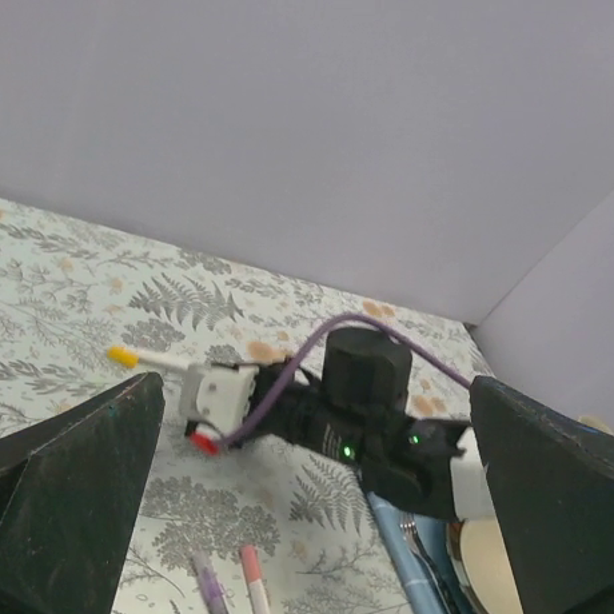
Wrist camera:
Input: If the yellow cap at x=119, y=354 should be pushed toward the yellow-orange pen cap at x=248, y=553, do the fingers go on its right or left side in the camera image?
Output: Left.
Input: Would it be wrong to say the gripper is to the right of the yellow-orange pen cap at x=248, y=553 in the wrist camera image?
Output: No.
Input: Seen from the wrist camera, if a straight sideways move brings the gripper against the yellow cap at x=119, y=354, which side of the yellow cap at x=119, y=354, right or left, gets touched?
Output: Right.
